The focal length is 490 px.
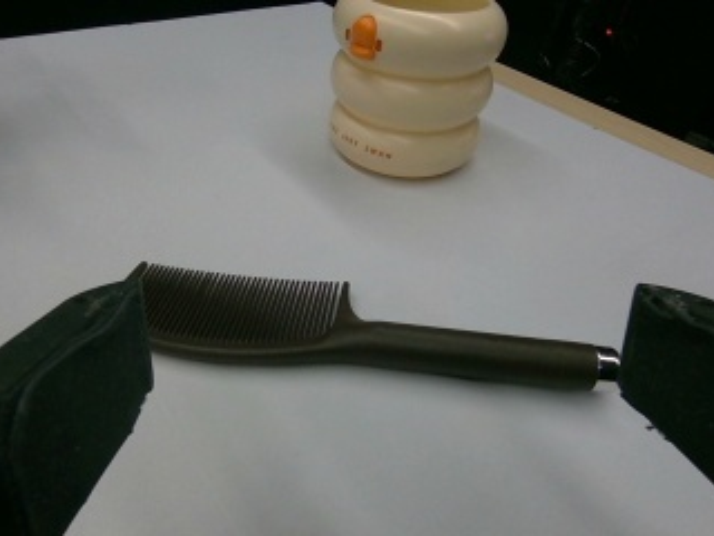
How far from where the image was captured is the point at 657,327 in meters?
0.08

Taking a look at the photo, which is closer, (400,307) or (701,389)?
(701,389)

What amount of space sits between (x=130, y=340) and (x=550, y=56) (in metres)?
1.96

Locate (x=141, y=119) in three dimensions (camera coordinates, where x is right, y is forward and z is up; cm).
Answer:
(-16.1, 35.6, 11.1)

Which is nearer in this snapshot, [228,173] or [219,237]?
[219,237]

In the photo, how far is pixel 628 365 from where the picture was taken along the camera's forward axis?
0.293 ft

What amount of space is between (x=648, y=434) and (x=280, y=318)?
0.503 ft

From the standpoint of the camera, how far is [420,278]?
0.25 meters

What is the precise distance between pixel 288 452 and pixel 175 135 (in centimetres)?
25.5

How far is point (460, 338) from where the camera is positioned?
0.20 m

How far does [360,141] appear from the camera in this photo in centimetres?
30.1

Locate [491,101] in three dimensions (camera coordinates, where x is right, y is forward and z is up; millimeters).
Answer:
(116, 421, 143)

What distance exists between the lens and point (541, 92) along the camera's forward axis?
1.629 ft

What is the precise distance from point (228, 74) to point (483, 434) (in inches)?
14.77

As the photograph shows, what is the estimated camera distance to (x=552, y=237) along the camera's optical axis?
280 millimetres

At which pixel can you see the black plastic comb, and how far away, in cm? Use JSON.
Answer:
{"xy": [317, 324], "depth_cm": 20.6}

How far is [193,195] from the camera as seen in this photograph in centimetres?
28.8
